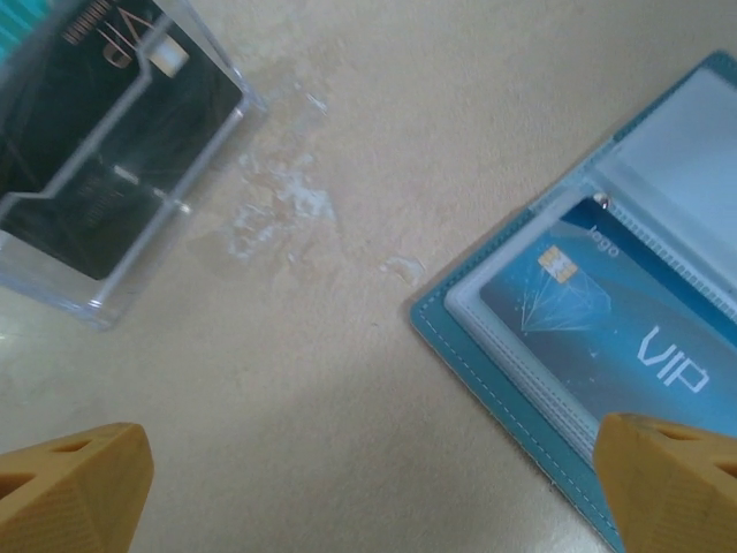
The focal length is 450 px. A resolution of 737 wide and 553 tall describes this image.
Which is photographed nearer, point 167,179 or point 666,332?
point 666,332

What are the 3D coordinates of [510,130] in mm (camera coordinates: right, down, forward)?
(57, -55, 173)

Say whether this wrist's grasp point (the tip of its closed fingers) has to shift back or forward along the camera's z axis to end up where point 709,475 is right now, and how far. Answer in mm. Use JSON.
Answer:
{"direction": "back", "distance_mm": 29}

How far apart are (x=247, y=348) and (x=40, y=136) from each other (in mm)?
90

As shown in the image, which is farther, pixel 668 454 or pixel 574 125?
pixel 574 125

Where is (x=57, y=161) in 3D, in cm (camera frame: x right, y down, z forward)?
(-9.3, -3.4, 13.5)

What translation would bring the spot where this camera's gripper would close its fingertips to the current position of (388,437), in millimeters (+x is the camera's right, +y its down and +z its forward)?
(7, 18, 49)

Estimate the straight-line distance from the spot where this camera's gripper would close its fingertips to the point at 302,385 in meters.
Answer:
0.059

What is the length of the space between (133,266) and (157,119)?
0.174ft

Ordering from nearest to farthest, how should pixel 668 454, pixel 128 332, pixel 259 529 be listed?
pixel 668 454 → pixel 259 529 → pixel 128 332

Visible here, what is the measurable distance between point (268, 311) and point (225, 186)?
53 mm

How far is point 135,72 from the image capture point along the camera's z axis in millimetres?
145

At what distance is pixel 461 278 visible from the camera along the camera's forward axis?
153 mm

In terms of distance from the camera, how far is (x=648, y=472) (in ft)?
0.252

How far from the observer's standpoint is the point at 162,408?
0.488 feet

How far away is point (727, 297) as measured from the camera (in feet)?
0.473

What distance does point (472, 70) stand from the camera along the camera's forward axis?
0.598 ft

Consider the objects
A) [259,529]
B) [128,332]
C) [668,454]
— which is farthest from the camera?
[128,332]

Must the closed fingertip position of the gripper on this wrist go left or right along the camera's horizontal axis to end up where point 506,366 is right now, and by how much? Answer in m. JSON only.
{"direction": "right", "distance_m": 0.043}

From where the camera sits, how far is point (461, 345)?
0.146 m

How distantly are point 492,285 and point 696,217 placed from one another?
77mm

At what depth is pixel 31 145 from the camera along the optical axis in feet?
0.432

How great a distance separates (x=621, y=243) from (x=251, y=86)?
0.153 m

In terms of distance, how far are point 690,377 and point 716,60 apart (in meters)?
0.124

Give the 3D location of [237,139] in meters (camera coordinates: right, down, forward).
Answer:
(-0.050, -0.053, 0.177)

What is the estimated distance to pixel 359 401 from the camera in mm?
147

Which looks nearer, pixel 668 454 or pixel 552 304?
pixel 668 454
